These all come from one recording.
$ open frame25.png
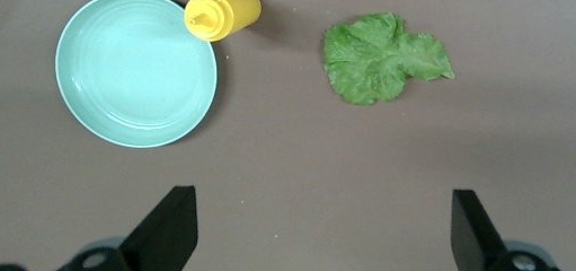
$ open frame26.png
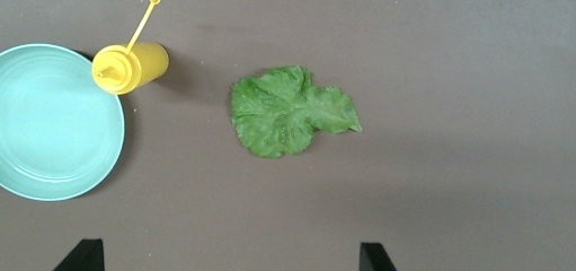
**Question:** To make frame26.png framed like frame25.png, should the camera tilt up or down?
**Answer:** down

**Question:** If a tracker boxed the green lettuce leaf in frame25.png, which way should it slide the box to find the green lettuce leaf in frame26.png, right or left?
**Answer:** left

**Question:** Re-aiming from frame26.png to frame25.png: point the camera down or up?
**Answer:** down

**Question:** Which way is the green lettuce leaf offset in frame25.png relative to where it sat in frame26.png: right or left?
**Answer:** right

